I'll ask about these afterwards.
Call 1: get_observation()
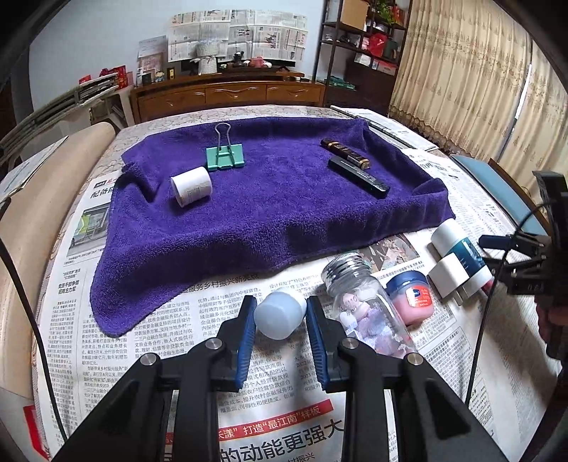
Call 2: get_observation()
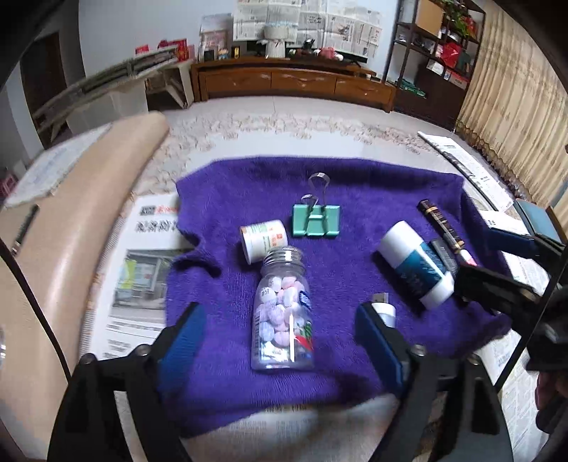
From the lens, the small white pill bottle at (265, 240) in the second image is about 156 mm away.
